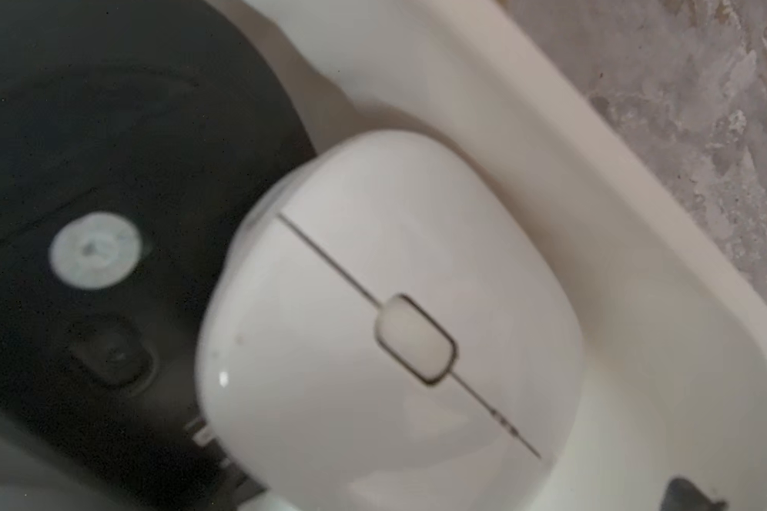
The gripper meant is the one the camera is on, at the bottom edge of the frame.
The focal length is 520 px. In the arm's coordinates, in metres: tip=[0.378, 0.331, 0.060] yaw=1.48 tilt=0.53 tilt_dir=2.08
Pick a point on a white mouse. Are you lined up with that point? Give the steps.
White mouse: at (396, 248)
Going straight down, the gripper lands at: (374, 386)
Gap right in the image ≈ -0.011 m (measured parallel to the ground, though from here the point appears right of the landing spot)
Gap up in the image ≈ 0.047 m
Image right, in the arm's axes = (cos(yaw), sin(yaw)) = (cos(1.48), sin(1.48)) = (0.091, 0.996)
Image up, in the arm's axes = (-sin(yaw), cos(yaw)) = (-0.996, 0.091)
Move = gap right × image right + gap up × image up = -0.011 × (0.091, 0.996) + 0.047 × (-0.996, 0.091) = (-0.048, -0.007) m
Target = tip + move = (0.378, 0.331) + (-0.048, -0.007) = (0.330, 0.324) m
Distance to move = √((-0.048)² + (-0.007)²) = 0.049 m
Lined up (within 0.02 m)? 0.049 ≥ 0.02, so no
